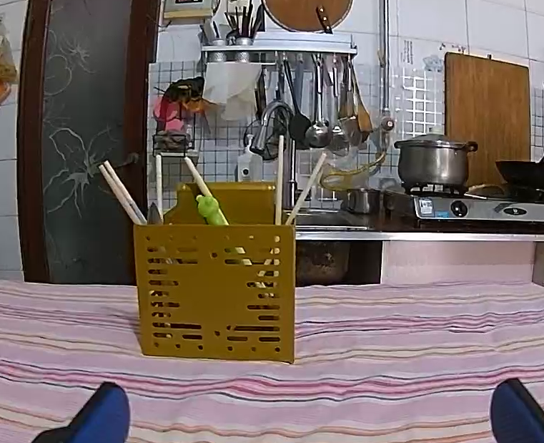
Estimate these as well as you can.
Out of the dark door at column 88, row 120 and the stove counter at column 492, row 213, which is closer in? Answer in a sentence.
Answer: Out of the dark door at column 88, row 120 and the stove counter at column 492, row 213, closest to the camera is the stove counter.
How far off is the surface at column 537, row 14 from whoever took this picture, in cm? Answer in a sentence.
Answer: The camera depth at the surface at column 537, row 14 is 168 cm.
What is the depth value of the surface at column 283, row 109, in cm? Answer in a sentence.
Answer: The surface at column 283, row 109 is at a depth of 155 cm.
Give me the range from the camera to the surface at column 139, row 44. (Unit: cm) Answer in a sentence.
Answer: Seen from the camera, the surface at column 139, row 44 lies at a depth of 168 cm.
